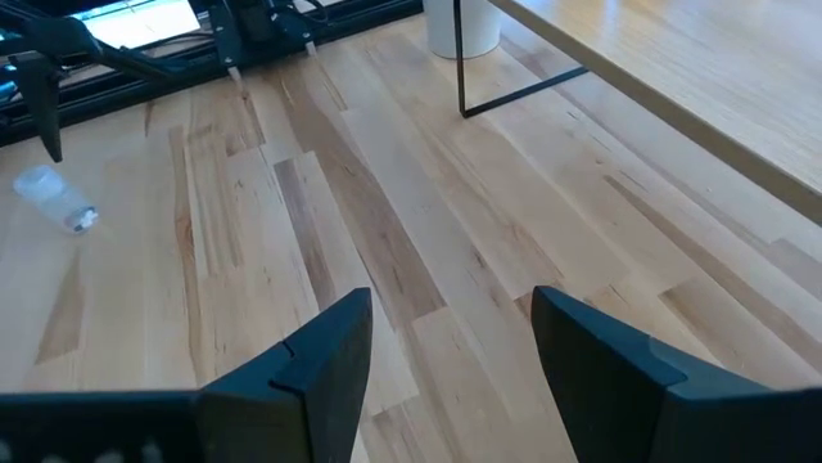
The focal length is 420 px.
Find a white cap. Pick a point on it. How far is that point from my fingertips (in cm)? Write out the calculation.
Where the fingertips would meet: pixel (457, 304), depth ≈ 10.9 cm
White cap: pixel (39, 184), depth ≈ 36.4 cm
Forward = object depth - fingertip depth = 36.4 - 10.9 = 25.5 cm
Right of the fingertips ≈ -34.5 cm
Down from the fingertips ≈ -6.1 cm
Straight-line distance = sqrt(forward^2 + right^2 + down^2) = sqrt(25.5^2 + (-34.5)^2 + (-6.1)^2) = 43.3 cm
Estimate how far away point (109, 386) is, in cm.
29.5
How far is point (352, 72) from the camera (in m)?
0.530
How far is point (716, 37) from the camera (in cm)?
22.5
